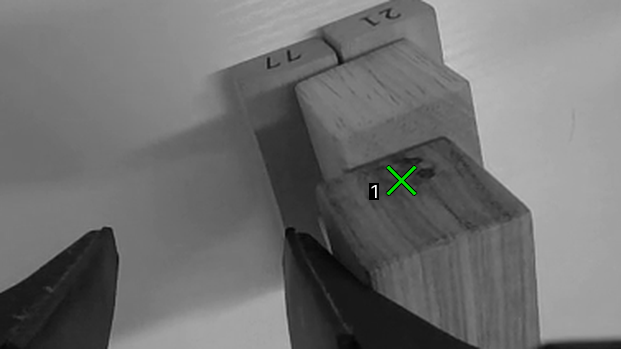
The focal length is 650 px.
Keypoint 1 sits 2.0 in from the gripper's fingertips.
